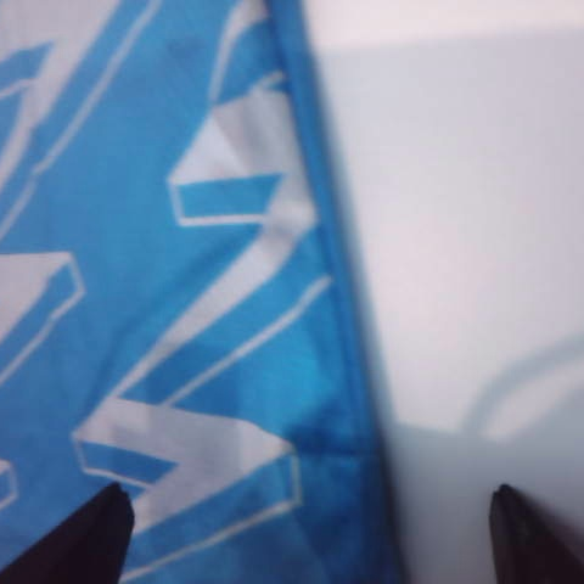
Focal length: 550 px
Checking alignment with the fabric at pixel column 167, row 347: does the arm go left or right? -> Easy: left.
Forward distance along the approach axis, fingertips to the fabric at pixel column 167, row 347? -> 5.4 centimetres forward.
